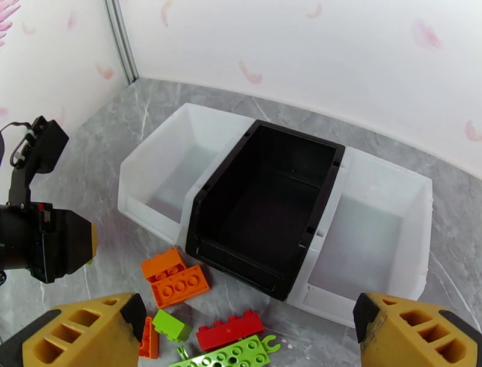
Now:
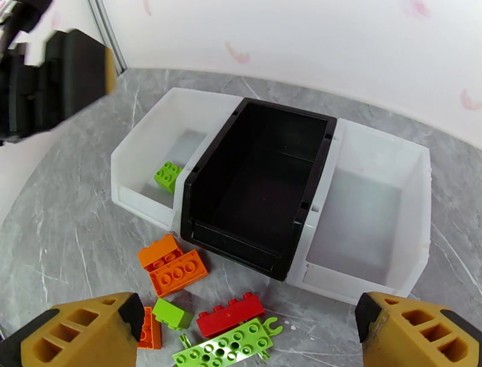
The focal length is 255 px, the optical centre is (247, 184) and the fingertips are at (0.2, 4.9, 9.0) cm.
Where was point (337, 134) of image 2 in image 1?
[344, 162]
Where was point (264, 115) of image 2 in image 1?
[273, 138]
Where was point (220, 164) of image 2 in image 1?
[230, 184]
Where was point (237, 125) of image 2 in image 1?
[247, 146]
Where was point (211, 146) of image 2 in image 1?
[222, 166]
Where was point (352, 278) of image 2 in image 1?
[350, 301]
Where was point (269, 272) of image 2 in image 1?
[270, 292]
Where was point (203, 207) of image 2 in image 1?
[209, 224]
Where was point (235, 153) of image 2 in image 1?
[244, 173]
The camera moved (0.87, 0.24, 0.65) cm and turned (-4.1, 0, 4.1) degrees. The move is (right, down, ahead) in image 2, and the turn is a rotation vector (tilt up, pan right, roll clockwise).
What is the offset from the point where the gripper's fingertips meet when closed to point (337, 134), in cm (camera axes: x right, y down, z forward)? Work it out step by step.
In image 1: (344, 162)
Lens distortion: small
With the camera's turn undone = (344, 162) rotated by (4.1, 0, -4.1) degrees = (342, 137)
Shift in x = 342 − 337 = 5 px, too small to triangulate
Estimated depth ≈ 25.7 cm
Right of the camera ≈ 9.6 cm
Down from the camera ≈ -5.3 cm
Offset = (right, down, depth) − fingertips = (9.6, -5.3, 25.7) − (0.2, 4.9, 9.0) = (9.4, -10.2, 16.7) cm
If I closed now, would that point be between the fingertips? no
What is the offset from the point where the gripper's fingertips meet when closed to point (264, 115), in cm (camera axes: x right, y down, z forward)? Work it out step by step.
In image 1: (273, 138)
Lens distortion: small
With the camera's turn undone = (273, 138) rotated by (4.1, 0, -4.1) degrees = (269, 117)
Shift in x = 269 − 264 = 5 px, too small to triangulate
Estimated depth ≈ 30.8 cm
Right of the camera ≈ 2.1 cm
Down from the camera ≈ -8.6 cm
Offset = (right, down, depth) − fingertips = (2.1, -8.6, 30.8) − (0.2, 4.9, 9.0) = (1.9, -13.5, 21.8) cm
If I closed now, would that point be between the fingertips? no
